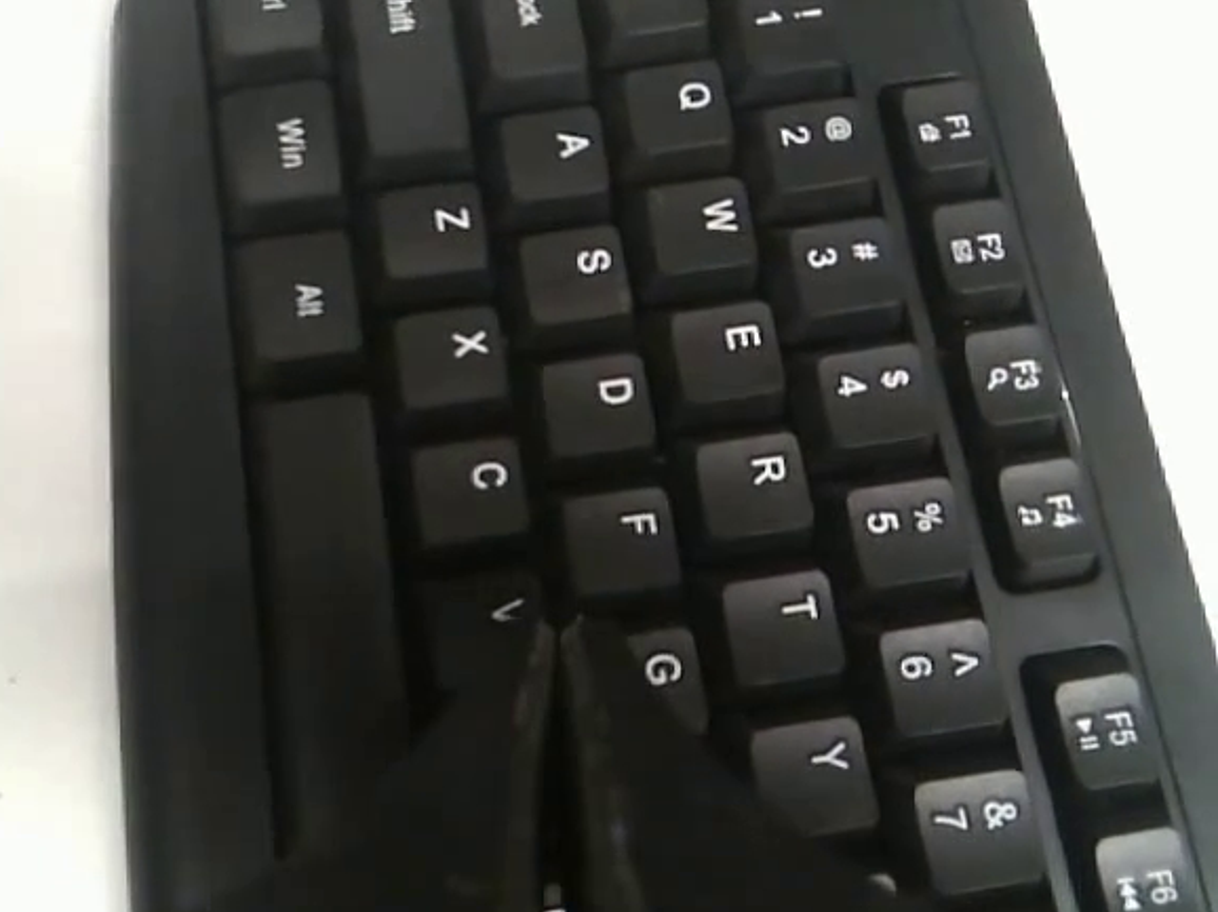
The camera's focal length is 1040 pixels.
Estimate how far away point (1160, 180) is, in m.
0.171
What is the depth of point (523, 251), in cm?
14.8
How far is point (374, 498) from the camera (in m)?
0.140
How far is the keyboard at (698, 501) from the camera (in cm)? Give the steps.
Actual size: about 14.7 cm
Opposite edges: (116, 501), (1168, 501)
Size in pixels = 1168 - 116 = 1052 px
Distance = focal length * actual size / size in pixels = 1040 * 14.7 / 1052 = 14.5 cm
